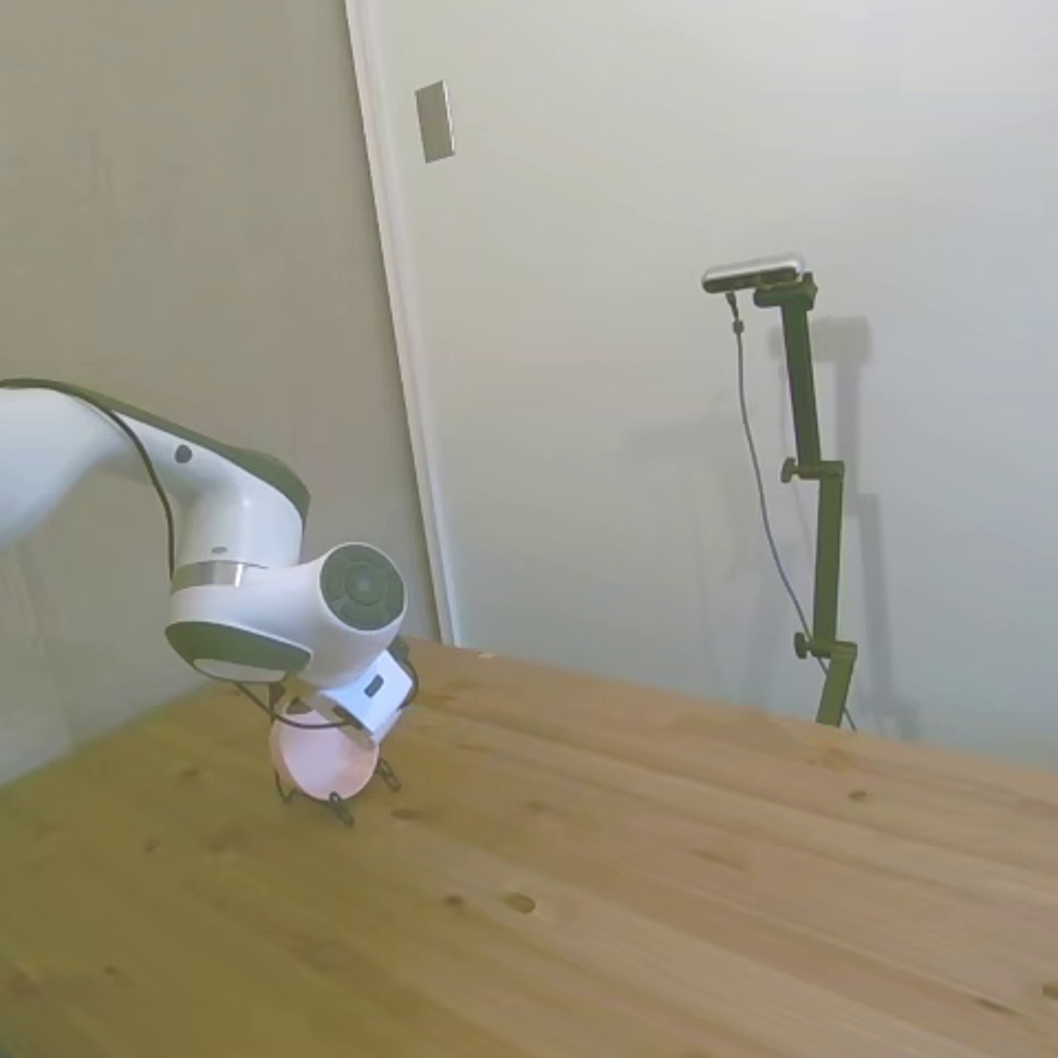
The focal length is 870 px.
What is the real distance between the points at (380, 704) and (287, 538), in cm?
18.0
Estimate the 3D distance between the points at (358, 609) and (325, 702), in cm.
15.6
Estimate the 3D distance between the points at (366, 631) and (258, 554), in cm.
10.4
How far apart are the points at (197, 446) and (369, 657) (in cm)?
20.8
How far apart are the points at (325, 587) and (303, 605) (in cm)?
2.1
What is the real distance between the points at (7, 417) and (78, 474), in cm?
6.2
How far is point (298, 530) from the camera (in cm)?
70.3
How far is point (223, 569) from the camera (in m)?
0.642
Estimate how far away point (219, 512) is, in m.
0.665
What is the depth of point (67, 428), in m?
0.539
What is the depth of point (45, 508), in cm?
51.6
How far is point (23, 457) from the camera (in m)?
0.497
